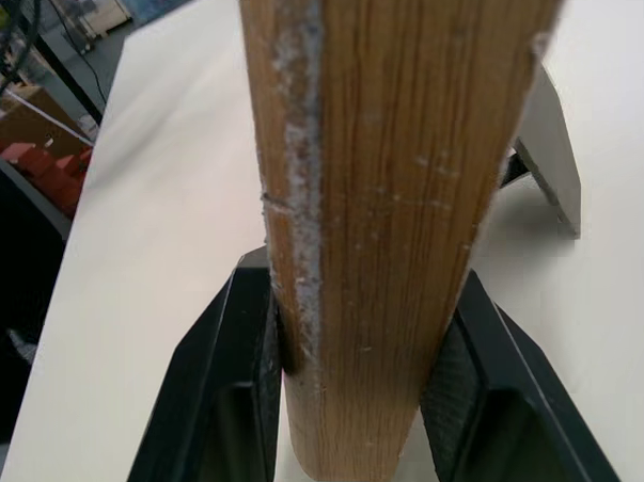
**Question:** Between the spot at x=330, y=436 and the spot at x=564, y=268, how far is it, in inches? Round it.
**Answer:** around 4 inches

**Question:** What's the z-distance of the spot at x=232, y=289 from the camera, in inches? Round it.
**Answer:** around 3 inches

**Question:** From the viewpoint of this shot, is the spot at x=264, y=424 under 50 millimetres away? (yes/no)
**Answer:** no

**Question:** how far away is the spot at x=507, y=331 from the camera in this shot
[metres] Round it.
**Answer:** around 0.06 metres

